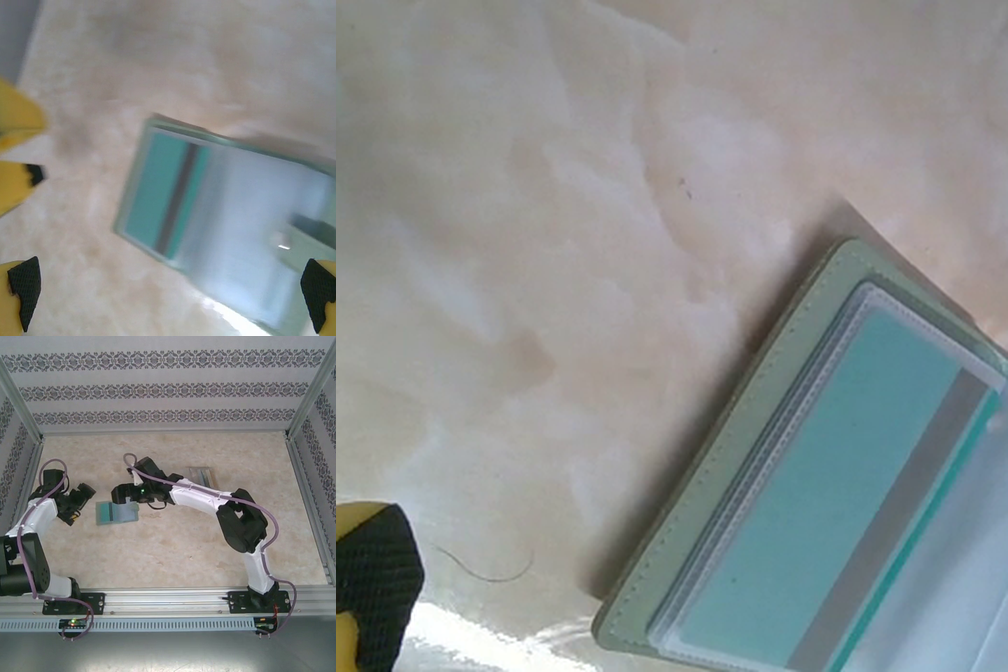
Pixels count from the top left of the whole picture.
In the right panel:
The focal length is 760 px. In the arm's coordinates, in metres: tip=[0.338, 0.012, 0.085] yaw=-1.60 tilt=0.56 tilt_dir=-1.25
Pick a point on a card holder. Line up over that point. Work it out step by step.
Card holder: pixel (721, 467)
Where the gripper would land: (601, 356)
Error right in the picture ≈ 0.022 m
Error up in the picture ≈ -0.027 m
Picture right, in the arm's axes = (cos(yaw), sin(yaw)) = (cos(-1.60), sin(-1.60)) = (-0.029, -1.000)
Picture up, in the arm's axes = (-sin(yaw), cos(yaw)) = (1.000, -0.029)
Move = error right * picture right + error up * picture up = 0.022 * (-0.029, -1.000) + (-0.027) * (1.000, -0.029) = (-0.028, -0.021) m
New position = tip + move = (0.338, 0.012) + (-0.028, -0.021) = (0.310, -0.009) m
Length of the move = sqrt((-0.028)^2 + (-0.021)^2) = 0.035 m
Lined up before the move (within 0.02 m)? 0.035 >= 0.02, so no
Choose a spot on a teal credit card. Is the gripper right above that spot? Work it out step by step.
Teal credit card: pixel (836, 496)
Where the gripper would land: (601, 356)
Error right in the picture ≈ 0.050 m
Error up in the picture ≈ -0.041 m
Picture right, in the arm's axes = (cos(yaw), sin(yaw)) = (cos(-1.60), sin(-1.60)) = (-0.029, -1.000)
Picture up, in the arm's axes = (-sin(yaw), cos(yaw)) = (1.000, -0.029)
Move = error right * picture right + error up * picture up = 0.050 * (-0.029, -1.000) + (-0.041) * (1.000, -0.029) = (-0.042, -0.049) m
New position = tip + move = (0.338, 0.012) + (-0.042, -0.049) = (0.296, -0.037) m
Length of the move = sqrt((-0.042)^2 + (-0.049)^2) = 0.065 m
Lined up (within 0.02 m)? 0.065 >= 0.02, so no
